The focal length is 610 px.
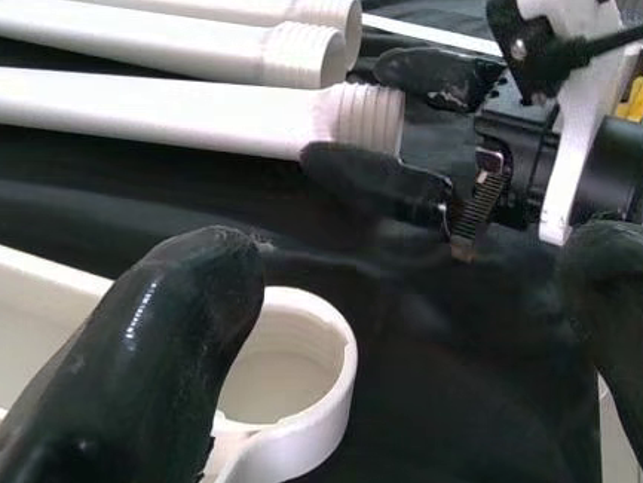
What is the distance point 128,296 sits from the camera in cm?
7.0

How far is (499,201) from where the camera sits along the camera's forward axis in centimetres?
23.4

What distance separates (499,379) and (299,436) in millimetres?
91

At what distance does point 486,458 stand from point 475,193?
99 mm

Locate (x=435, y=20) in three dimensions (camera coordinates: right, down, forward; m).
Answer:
(0.094, -0.181, 0.477)

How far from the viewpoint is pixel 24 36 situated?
0.387 metres

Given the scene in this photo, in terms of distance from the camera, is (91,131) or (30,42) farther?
(30,42)

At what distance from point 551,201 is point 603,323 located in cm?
14.8

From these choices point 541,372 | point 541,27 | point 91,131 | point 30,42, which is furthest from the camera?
point 30,42

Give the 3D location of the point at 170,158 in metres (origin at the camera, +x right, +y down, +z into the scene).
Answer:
(-0.078, -0.044, 0.318)

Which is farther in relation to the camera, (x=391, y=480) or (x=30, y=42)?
(x=30, y=42)

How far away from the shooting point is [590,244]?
0.089 m

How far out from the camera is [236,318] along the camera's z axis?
90 mm

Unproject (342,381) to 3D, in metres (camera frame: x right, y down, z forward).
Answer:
(0.007, 0.044, 0.195)

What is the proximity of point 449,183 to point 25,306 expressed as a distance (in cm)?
16.7

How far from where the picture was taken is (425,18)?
0.479 m

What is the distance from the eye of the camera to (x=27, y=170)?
308 millimetres

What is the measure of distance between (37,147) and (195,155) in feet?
0.269

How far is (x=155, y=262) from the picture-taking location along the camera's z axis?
3.08 inches

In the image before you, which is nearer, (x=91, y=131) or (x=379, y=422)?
(x=379, y=422)

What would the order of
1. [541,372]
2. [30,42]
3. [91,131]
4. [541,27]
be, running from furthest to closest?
[30,42]
[91,131]
[541,372]
[541,27]

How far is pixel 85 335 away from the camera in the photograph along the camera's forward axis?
6.6 centimetres

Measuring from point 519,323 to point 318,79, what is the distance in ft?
0.574
